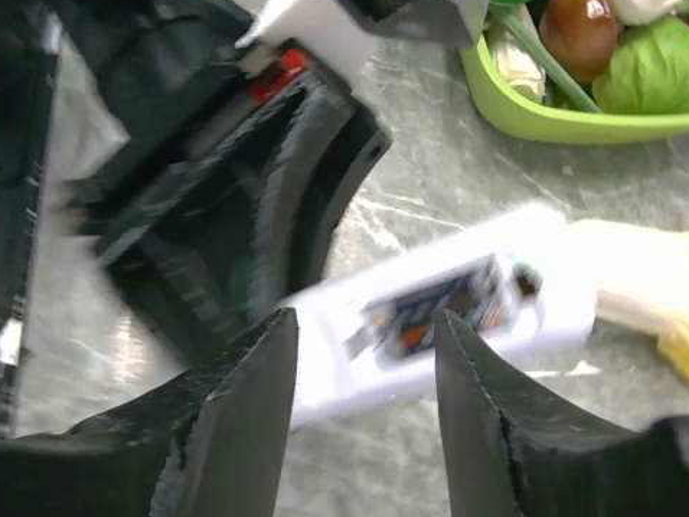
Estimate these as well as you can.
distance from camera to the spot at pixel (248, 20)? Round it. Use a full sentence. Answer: Seen from the camera, the spot at pixel (248, 20) lies at a depth of 18 cm.
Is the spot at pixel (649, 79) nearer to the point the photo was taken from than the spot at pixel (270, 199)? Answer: no
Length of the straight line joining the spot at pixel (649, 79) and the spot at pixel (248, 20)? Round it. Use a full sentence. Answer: The 3D distance between the spot at pixel (649, 79) and the spot at pixel (248, 20) comes to 38 cm.
